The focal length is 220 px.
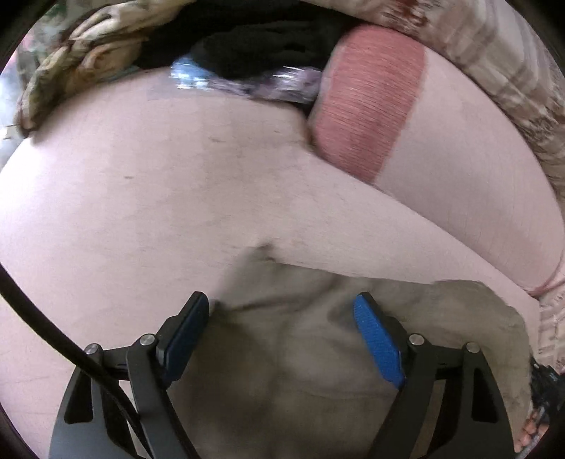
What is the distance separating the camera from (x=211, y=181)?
0.193 m

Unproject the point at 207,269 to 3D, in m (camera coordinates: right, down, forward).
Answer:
(-0.056, 0.025, 0.156)

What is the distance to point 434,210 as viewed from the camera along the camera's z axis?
0.267 m

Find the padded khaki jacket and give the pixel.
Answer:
(283, 353)

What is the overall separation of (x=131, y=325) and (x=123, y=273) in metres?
0.042

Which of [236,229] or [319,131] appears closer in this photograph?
[236,229]

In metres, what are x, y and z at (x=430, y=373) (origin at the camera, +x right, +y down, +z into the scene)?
(0.050, 0.046, 0.049)

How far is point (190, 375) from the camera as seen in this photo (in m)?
0.098

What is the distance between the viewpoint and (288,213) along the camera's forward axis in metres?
0.201

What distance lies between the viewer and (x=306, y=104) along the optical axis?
0.924 feet

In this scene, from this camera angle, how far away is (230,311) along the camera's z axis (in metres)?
0.132

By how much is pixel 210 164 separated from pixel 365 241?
0.171 m

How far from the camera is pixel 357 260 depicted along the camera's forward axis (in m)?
0.188

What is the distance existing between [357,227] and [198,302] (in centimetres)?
16.8

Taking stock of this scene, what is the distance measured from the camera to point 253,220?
18.7 centimetres

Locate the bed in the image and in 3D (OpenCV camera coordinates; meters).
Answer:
(141,194), at (-0.129, -0.039, 0.169)

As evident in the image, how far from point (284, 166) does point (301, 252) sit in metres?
0.102

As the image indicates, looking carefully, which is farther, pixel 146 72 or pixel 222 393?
pixel 146 72

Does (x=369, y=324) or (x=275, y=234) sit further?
(x=275, y=234)
